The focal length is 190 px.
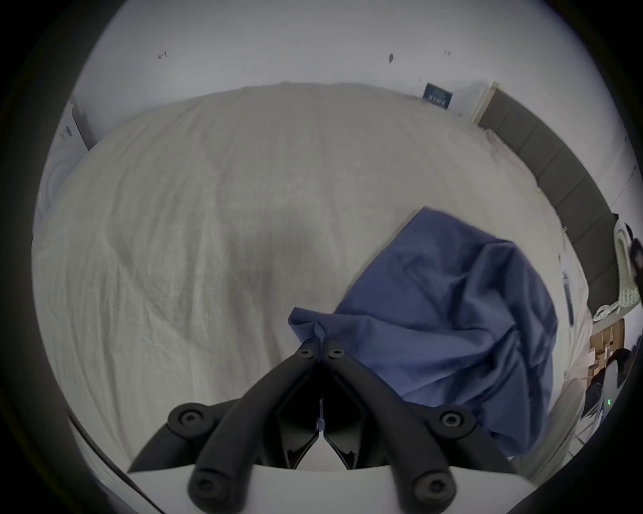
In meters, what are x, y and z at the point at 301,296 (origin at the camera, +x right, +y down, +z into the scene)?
(-0.018, 0.033, 0.160)

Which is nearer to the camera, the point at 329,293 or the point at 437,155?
the point at 329,293

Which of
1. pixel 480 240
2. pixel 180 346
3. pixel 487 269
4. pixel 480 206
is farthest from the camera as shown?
pixel 480 206

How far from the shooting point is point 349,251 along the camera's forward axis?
18.5 centimetres

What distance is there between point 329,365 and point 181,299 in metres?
0.15

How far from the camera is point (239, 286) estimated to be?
0.16m

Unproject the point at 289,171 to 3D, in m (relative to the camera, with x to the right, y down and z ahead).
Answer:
(-0.042, -0.112, 0.227)

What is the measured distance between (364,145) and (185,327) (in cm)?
34.9

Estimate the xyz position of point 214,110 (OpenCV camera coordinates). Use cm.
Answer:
(-27.4, -37.5, 33.7)

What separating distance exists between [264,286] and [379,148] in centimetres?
28.9

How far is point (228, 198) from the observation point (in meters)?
0.20

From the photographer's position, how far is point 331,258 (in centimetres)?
17.9

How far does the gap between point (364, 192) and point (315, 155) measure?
94 millimetres

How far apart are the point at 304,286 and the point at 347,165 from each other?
184 millimetres

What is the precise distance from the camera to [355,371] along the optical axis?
72 mm

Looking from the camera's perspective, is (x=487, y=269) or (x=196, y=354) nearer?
(x=196, y=354)

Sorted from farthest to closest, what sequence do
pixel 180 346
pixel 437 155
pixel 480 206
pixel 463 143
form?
pixel 463 143
pixel 437 155
pixel 480 206
pixel 180 346

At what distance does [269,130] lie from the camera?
0.916ft

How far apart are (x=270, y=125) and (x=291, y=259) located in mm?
283

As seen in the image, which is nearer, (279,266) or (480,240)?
(279,266)

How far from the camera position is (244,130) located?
27.6 centimetres

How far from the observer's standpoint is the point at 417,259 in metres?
0.18

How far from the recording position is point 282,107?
0.34m
